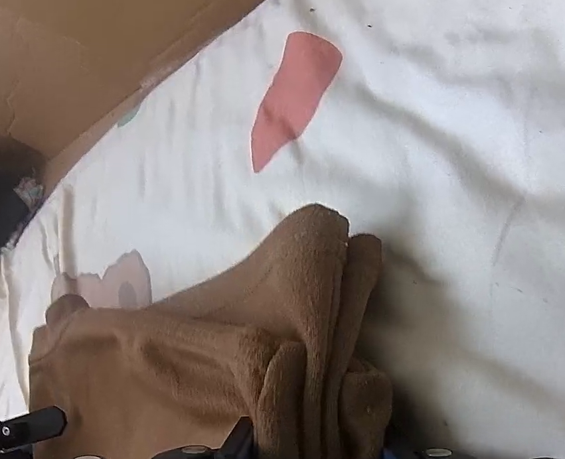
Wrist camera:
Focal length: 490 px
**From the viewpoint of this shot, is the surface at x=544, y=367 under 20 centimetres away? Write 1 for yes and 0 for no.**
1

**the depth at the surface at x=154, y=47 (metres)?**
0.402 metres

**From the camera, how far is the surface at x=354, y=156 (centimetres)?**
18.8 centimetres

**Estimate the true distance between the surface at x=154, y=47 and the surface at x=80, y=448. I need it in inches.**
12.7 inches

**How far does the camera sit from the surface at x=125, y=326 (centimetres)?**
20.4 centimetres

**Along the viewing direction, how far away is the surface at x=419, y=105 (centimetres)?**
17.1 centimetres

